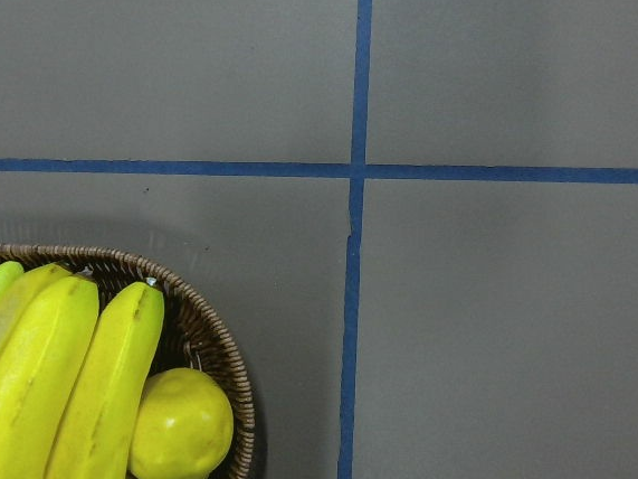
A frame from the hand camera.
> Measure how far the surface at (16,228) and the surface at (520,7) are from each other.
about 40.8 centimeters
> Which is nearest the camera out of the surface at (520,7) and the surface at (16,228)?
the surface at (520,7)
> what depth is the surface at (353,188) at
about 36.7 centimeters
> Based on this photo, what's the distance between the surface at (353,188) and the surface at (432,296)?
about 9.3 centimeters
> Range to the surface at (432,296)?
about 36.0 centimeters
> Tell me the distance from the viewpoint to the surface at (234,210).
about 37.9 centimeters
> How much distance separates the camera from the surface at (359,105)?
about 36.6 centimeters
